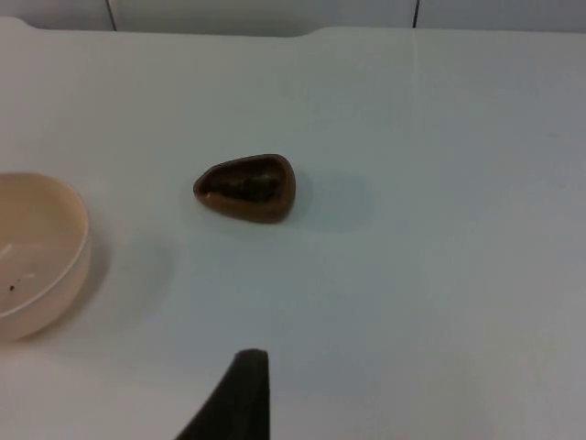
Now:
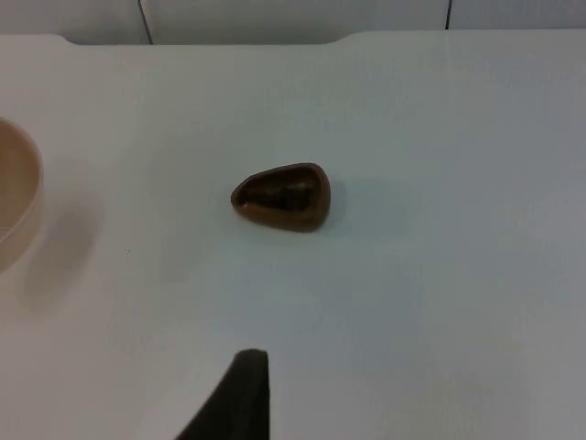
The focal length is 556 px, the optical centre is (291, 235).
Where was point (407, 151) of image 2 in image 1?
[373, 146]
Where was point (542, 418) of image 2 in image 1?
[501, 410]
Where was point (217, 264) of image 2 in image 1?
[178, 254]
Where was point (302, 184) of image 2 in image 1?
[267, 176]
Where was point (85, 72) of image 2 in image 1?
[45, 57]
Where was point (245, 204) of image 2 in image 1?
[208, 194]
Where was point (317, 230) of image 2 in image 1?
[281, 222]
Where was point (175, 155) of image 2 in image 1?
[137, 143]
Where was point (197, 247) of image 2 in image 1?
[157, 236]
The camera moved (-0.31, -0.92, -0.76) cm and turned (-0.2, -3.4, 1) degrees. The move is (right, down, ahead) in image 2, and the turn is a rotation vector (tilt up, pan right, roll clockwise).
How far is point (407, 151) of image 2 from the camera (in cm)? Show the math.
Same point in image 1: (373, 146)
Lens distortion: small
With the camera's turn undone = (373, 146) rotated by (0.2, 3.4, -1) degrees = (405, 141)
Shift in y = 141 - 151 = -10 px
Pixels from centre = 141 - 235 = -94 px
Depth = (focal length * move down - pixels from centre * move ahead) / shift = (556 * (-0.92) - (-94) * (-0.76)) / (-10) = (-511.52 - 71.44) / (-10) = -582.96 / (-10) = 58.3 cm
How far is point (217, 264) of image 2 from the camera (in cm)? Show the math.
Same point in image 1: (178, 254)
Lens distortion: small
With the camera's turn undone = (178, 254) rotated by (0.2, 3.4, -1) degrees = (212, 254)
Shift in y = 254 - 264 = -10 px
Pixels from centre = 254 - 235 = 19 px
Depth = (focal length * move down - pixels from centre * move ahead) / shift = (556 * (-0.92) - 19 * (-0.76)) / (-10) = (-511.52 - (-14.44)) / (-10) = -497.08 / (-10) = 49.7 cm
